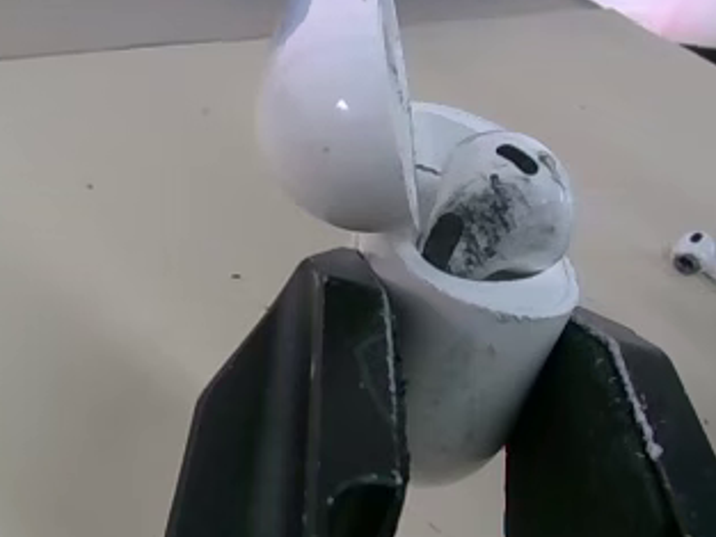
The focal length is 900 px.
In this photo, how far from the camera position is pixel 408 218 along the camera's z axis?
2.94 inches

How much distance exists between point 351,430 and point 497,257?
2.1cm

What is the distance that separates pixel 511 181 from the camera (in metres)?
0.077

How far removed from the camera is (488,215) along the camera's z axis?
76 mm

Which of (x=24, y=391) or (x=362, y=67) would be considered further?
(x=24, y=391)

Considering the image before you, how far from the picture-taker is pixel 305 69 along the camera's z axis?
0.072 m

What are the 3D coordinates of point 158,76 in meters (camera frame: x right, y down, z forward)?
(-0.072, -0.070, 0.330)

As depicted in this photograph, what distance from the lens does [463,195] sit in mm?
77

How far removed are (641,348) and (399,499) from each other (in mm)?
29

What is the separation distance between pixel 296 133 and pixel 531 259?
0.022 metres

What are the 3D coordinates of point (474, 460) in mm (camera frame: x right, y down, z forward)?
(11, 19, 87)

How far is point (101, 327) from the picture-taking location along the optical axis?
0.671 feet

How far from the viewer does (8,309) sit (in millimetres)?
202

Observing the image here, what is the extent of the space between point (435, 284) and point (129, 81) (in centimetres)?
26.9

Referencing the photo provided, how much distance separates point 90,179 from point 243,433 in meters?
0.204

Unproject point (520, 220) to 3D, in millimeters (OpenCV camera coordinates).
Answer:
(14, -4, 76)

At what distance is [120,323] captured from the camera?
0.207 meters

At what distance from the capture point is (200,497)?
6.5 cm
